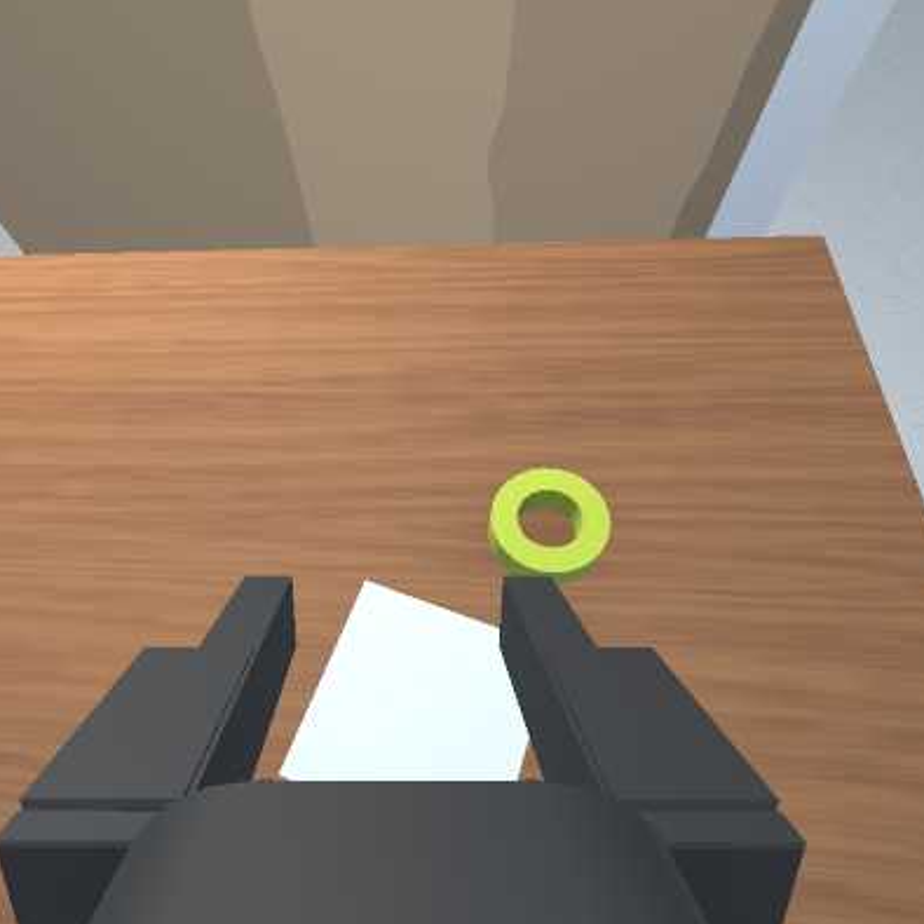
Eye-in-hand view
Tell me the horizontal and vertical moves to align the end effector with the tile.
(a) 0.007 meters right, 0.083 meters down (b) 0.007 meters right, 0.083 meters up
a
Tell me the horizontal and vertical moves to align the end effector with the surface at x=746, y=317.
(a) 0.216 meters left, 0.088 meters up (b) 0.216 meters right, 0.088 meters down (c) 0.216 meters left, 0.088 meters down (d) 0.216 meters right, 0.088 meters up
d
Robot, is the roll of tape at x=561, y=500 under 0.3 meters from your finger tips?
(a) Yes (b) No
a
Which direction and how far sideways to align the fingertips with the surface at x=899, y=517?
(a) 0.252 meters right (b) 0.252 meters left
a
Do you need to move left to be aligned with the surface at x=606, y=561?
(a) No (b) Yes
a
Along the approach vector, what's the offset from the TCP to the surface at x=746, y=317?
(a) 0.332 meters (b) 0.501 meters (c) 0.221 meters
c
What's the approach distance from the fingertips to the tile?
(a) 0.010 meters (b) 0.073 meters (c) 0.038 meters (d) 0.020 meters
b
